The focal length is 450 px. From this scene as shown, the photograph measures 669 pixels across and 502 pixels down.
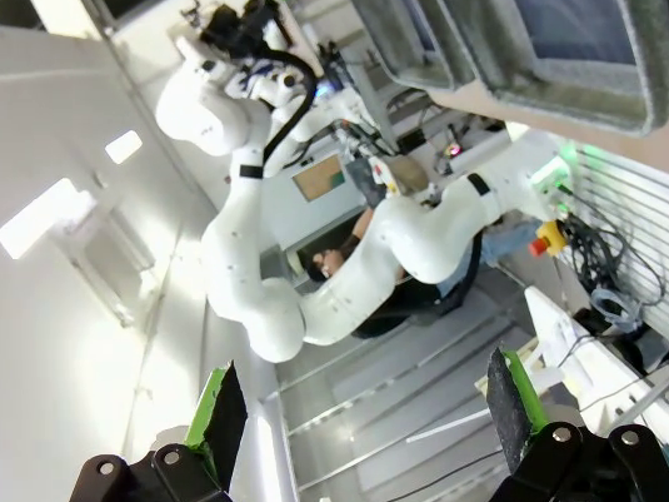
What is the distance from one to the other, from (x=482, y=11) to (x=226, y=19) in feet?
1.305

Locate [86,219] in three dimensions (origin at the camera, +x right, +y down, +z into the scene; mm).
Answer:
(-1692, -211, 2815)

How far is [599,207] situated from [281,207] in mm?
5299

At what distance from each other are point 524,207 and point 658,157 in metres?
0.495

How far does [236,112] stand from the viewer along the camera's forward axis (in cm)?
72.9

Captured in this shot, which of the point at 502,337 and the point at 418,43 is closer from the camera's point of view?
the point at 418,43

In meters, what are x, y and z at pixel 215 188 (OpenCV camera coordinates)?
(-1.601, -0.838, 5.998)

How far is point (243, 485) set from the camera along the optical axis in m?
2.785

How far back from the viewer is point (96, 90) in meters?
4.071

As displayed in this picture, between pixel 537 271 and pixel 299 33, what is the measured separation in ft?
8.749

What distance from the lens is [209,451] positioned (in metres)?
0.107

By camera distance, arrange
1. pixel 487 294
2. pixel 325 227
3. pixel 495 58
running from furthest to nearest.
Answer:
1. pixel 325 227
2. pixel 487 294
3. pixel 495 58

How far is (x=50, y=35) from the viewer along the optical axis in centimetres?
344.6

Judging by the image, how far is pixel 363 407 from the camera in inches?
151.66

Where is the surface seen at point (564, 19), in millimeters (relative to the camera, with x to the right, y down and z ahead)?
(246, -250, 405)

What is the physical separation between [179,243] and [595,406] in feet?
13.172

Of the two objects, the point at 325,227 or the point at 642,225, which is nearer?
the point at 642,225

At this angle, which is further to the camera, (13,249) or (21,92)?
(21,92)

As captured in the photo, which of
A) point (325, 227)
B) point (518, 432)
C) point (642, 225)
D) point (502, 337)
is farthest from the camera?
point (325, 227)

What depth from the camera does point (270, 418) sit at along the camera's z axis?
12.464 ft

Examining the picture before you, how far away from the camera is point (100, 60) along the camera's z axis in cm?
456.2

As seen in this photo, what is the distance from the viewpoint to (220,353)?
378.3cm

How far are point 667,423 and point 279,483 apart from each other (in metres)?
2.942
